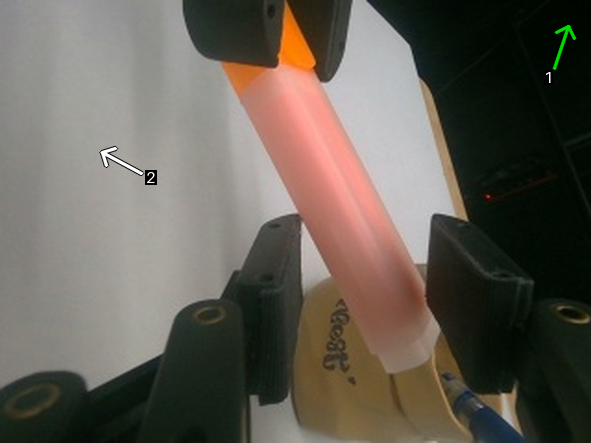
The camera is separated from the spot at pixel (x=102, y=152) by 162 millimetres.
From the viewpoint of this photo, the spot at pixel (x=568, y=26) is 1194 millimetres away.
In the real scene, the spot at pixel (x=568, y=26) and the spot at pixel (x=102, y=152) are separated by 1510 millimetres, point to point.
